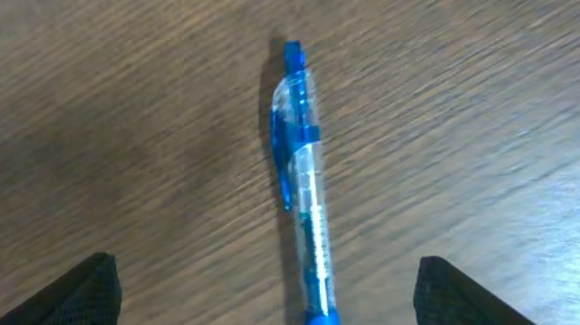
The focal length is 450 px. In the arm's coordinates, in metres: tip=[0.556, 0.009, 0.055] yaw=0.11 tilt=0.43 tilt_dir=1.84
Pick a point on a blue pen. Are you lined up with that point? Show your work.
Blue pen: pixel (295, 138)
Spot straight below the gripper: (281, 211)
Gap right in the image ≈ 0.005 m
Gap up in the image ≈ 0.026 m
Image right, in the arm's axes = (cos(yaw), sin(yaw)) = (cos(0.11), sin(0.11)) = (0.994, 0.110)
Image up, in the arm's axes = (-sin(yaw), cos(yaw)) = (-0.110, 0.994)
Move = gap right × image right + gap up × image up = 0.005 × (0.994, 0.110) + 0.026 × (-0.110, 0.994) = (0.002, 0.026) m
Target = tip + move = (0.556, 0.009) + (0.002, 0.026) = (0.558, 0.035) m
Distance to move = √(0.002² + 0.026²) = 0.026 m
Lined up (within 0.02 m)? 0.026 ≥ 0.02, so no
